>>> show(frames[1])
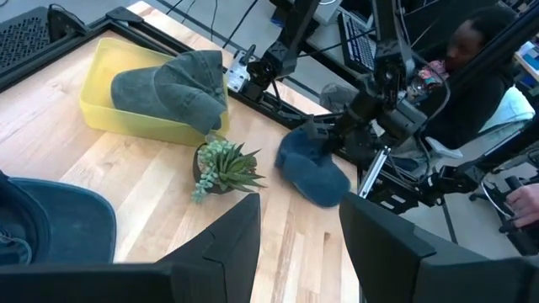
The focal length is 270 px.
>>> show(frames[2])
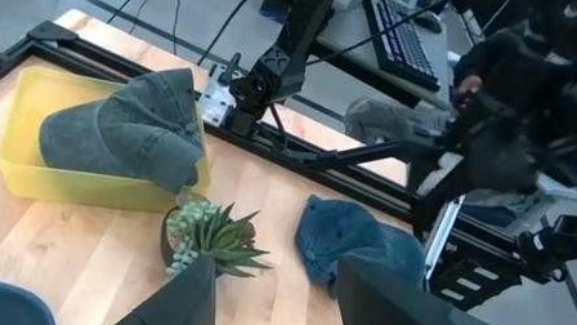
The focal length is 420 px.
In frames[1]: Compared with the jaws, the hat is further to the left in the image.
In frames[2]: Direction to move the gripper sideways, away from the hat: right.
